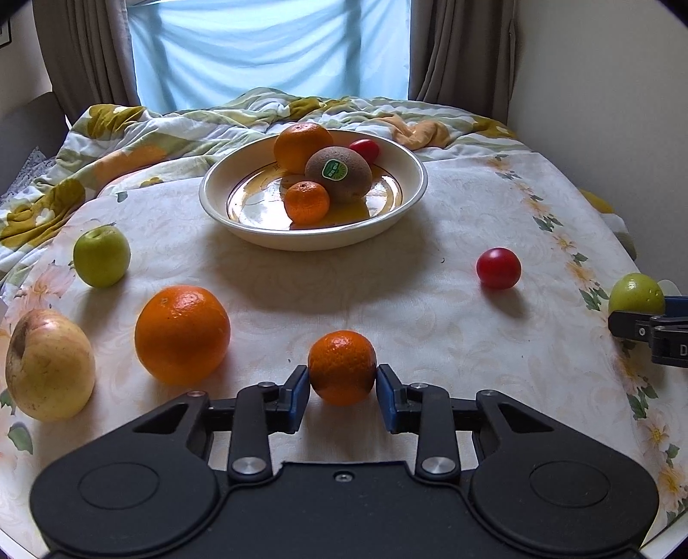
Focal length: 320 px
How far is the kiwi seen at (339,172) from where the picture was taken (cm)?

Around 24.1 centimeters

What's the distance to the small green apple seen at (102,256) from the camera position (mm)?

Around 195 millimeters

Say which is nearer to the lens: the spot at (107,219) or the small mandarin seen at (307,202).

The small mandarin seen at (307,202)

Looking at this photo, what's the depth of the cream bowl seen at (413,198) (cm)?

Around 22.8 centimeters

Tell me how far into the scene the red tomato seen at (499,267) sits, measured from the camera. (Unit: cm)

Around 20.2 centimeters

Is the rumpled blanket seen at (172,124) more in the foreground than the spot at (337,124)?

Yep

